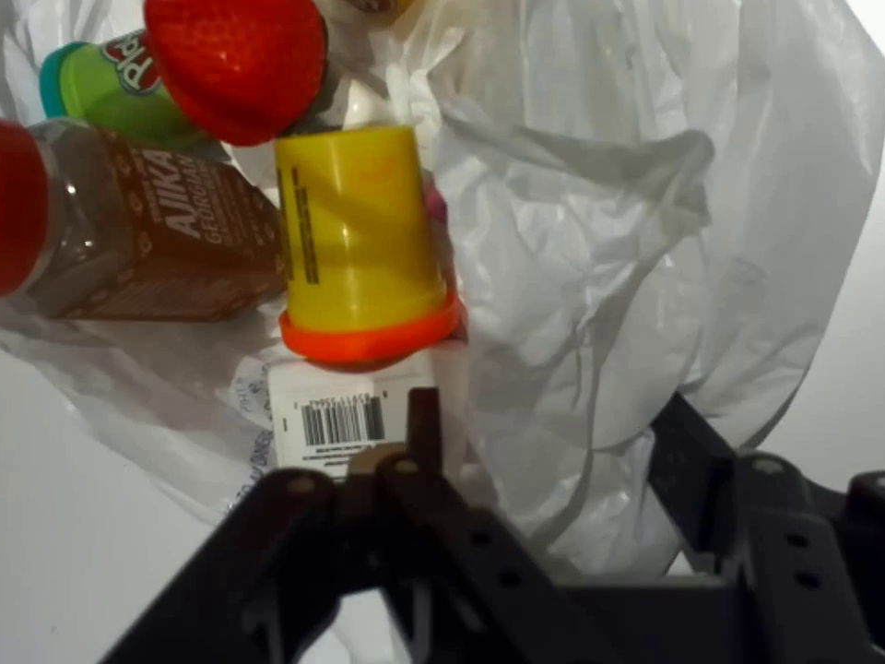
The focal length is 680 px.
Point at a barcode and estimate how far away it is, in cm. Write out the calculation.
Position in the image: (342, 420)
Edge pixels: (340, 398), (345, 443)
Apparent span = √((345 - 340)² + (443 - 398)²) = 45 px
True span ≈ 1.3 cm
Distance = focal length · true span / apparent span = 680 · 1.3 / 45 = 19.6 cm
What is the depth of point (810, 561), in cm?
9.1
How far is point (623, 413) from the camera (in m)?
0.156
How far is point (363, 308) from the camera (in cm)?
17.3
